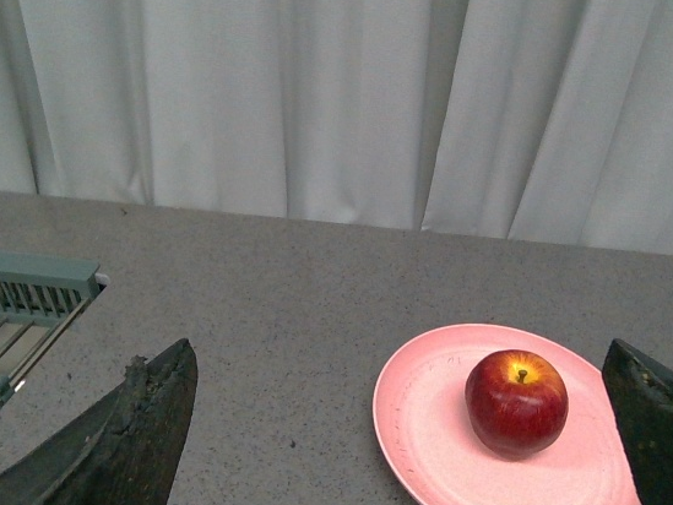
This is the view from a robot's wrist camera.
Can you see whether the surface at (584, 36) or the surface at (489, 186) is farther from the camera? surface at (489, 186)
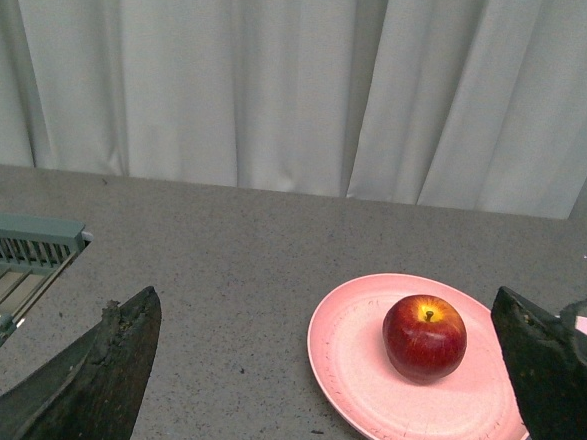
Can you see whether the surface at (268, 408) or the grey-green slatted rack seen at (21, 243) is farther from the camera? grey-green slatted rack seen at (21, 243)
